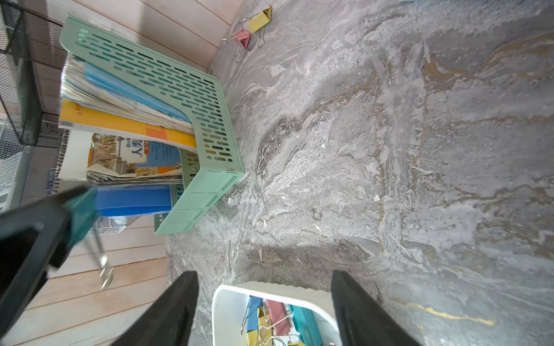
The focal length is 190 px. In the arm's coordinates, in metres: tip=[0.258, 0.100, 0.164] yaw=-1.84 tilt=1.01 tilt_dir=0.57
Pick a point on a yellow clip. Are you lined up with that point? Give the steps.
Yellow clip: at (262, 18)
Going straight down, the gripper lands at: (383, 240)
Error right in the picture ≈ -0.168 m
Error up in the picture ≈ 0.342 m
Picture right, in the arm's axes = (cos(yaw), sin(yaw)) = (cos(-1.84), sin(-1.84)) = (-0.266, -0.964)
Picture up, in the arm's axes = (-sin(yaw), cos(yaw)) = (0.964, -0.266)
Move = error right * picture right + error up * picture up = -0.168 * (-0.266, -0.964) + 0.342 * (0.964, -0.266) = (0.374, 0.071) m
New position = tip + move = (0.258, 0.100) + (0.374, 0.071) = (0.632, 0.171) m
Length of the move = sqrt(0.374^2 + 0.071^2) = 0.381 m
Lined up (within 0.02 m)? 0.381 >= 0.02, so no
